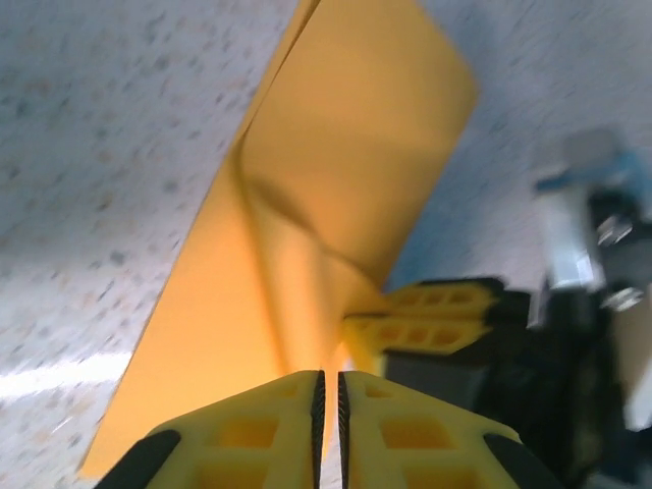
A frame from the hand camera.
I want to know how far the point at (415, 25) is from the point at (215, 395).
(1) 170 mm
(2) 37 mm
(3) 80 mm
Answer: 1
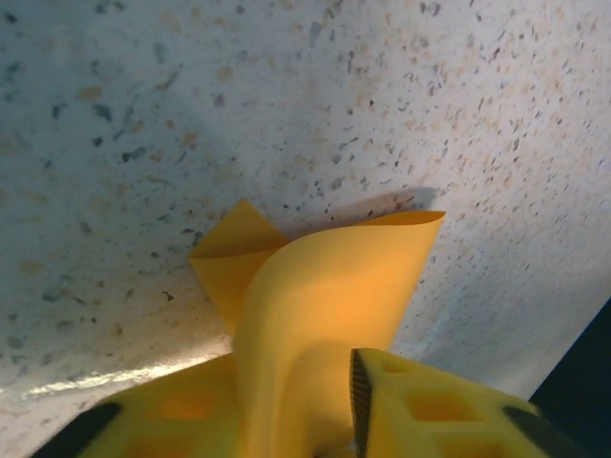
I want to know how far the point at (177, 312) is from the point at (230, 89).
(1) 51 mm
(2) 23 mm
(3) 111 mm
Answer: 1
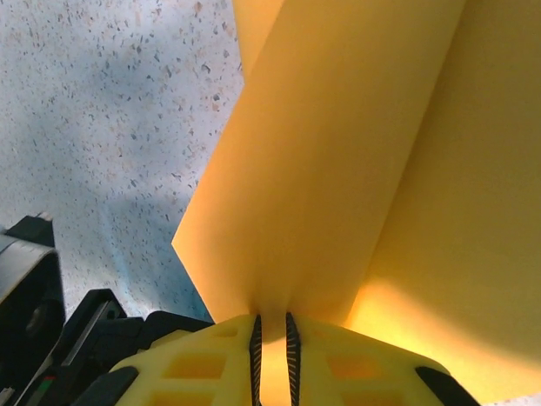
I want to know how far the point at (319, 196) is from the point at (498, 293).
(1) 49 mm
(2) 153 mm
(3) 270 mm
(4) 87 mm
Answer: 1
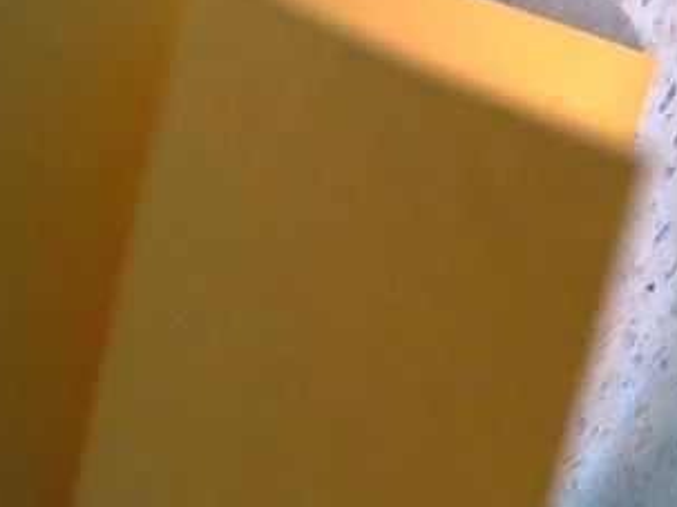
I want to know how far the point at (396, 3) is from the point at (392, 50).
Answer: 3 mm.
